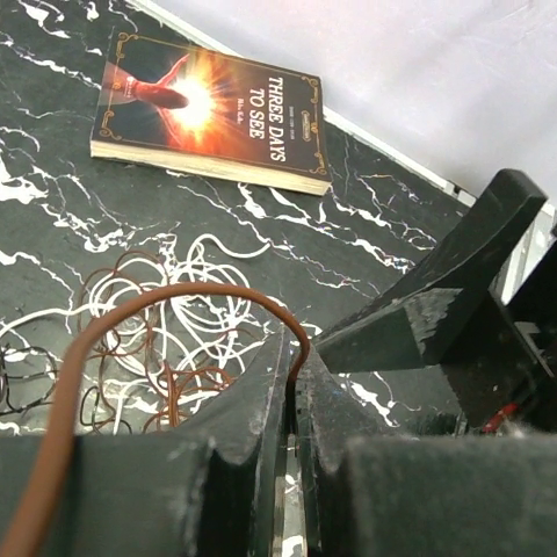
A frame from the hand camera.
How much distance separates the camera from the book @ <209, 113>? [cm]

Approximately 46.0 centimeters

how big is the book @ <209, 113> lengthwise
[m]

Approximately 0.206 meters

